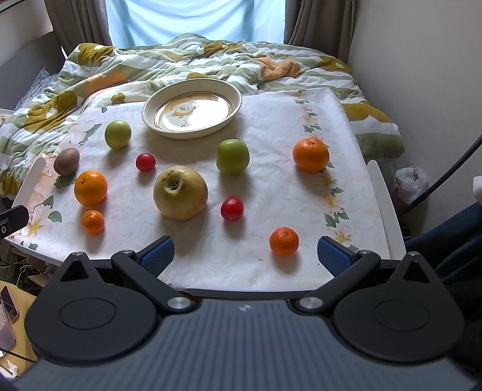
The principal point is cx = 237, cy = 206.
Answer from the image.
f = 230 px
- Estimate the offset from the camera to the kiwi in millimeters, expressed along x forward, y right, z up.
= (315, -325, 39)
